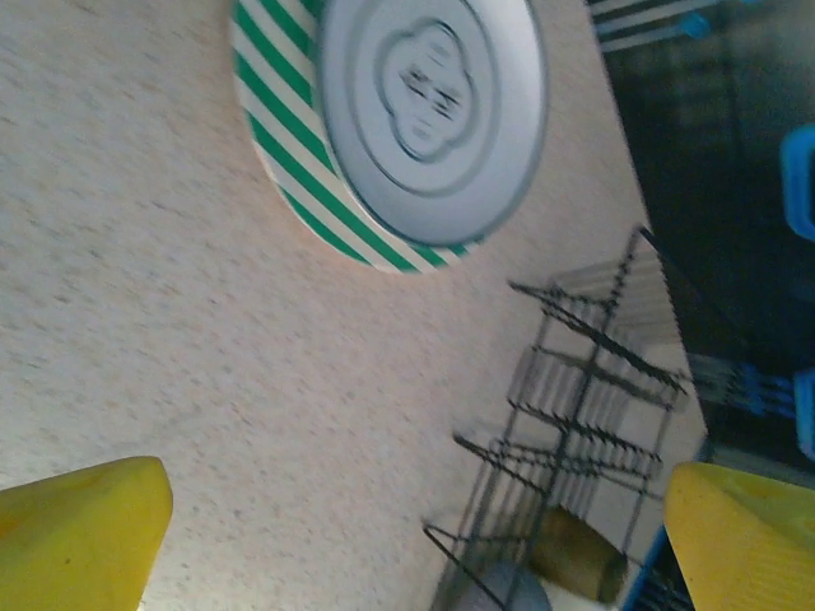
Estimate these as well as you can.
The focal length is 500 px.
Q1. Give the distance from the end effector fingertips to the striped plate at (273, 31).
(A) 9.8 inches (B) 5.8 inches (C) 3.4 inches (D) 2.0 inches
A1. (A) 9.8 inches

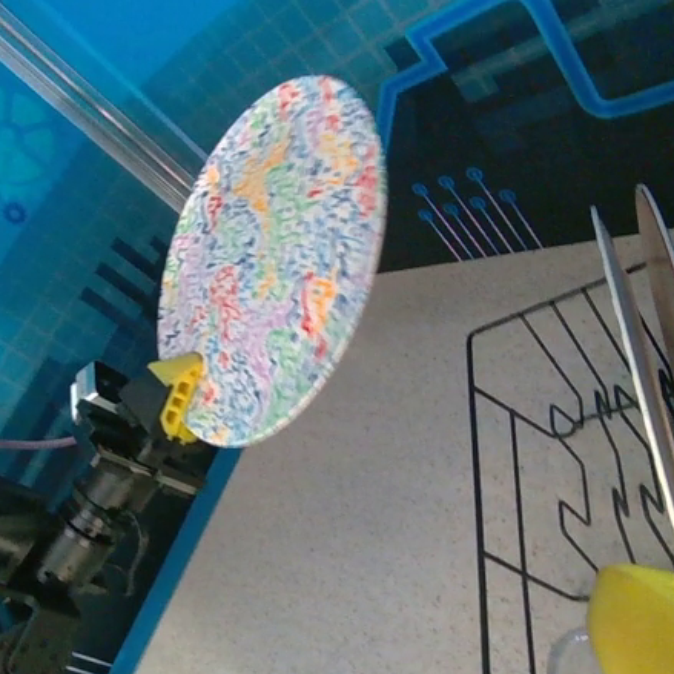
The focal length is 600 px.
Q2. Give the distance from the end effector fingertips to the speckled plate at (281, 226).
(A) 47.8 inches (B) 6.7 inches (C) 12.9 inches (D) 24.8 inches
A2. (C) 12.9 inches

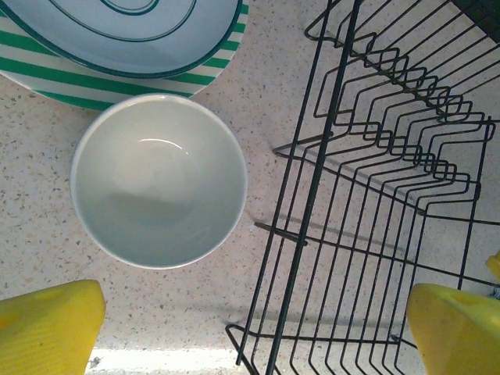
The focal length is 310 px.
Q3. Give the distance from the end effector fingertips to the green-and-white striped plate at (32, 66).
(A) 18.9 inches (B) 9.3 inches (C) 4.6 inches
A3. (B) 9.3 inches

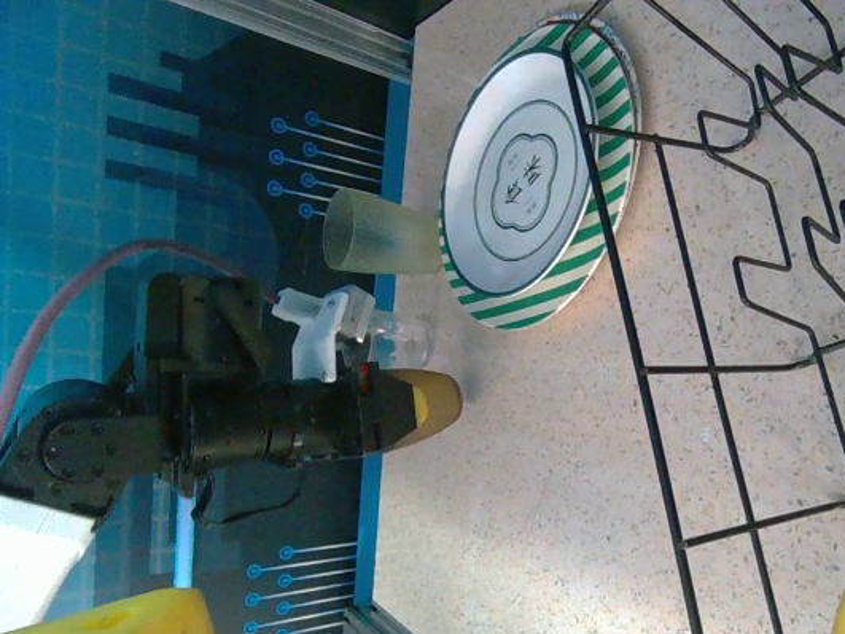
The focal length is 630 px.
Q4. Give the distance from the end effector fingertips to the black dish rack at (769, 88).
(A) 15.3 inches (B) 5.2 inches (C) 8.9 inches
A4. (A) 15.3 inches

